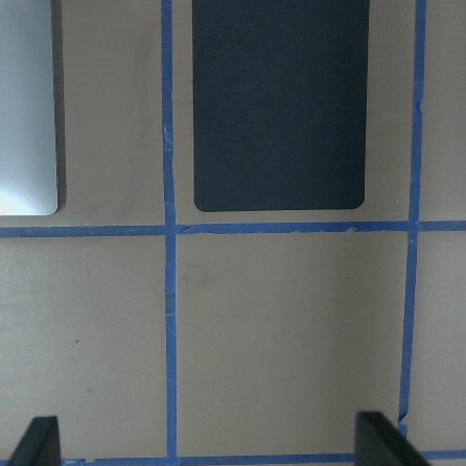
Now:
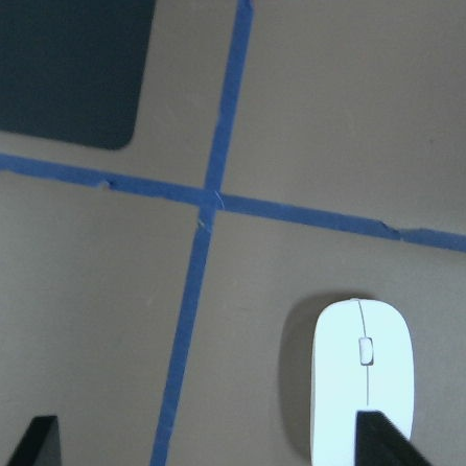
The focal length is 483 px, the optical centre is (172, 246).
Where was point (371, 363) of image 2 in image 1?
out of view
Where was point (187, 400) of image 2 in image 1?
[417, 347]
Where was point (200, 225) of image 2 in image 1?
[410, 242]
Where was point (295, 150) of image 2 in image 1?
[458, 189]
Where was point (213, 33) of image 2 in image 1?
[402, 132]
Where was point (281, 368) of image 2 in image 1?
out of view
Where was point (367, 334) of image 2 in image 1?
out of view
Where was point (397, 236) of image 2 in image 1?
out of view
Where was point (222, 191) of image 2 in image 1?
[419, 220]
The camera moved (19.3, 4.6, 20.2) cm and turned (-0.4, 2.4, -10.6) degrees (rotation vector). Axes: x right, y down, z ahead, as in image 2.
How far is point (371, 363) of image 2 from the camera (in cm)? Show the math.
In image 1: out of view, so can't triangulate
Depth ≈ 26.3 cm
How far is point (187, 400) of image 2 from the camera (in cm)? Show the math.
In image 1: (417, 347)
Lens distortion: small
With the camera's turn undone = (417, 347) rotated by (0.4, -2.4, 10.6) degrees = (370, 382)
Disparity in x = 370 − 187 = 183 px
Pixels from centre = 370 − 172 = 198 px
Depth = (focal length × move right − pixels from centre × move ahead) / disparity = (483 × 19.3 − 198 × 20.2) / 183 = (9321.9 − 3999.6) / 183 = 5322.3 / 183 = 29.1 cm
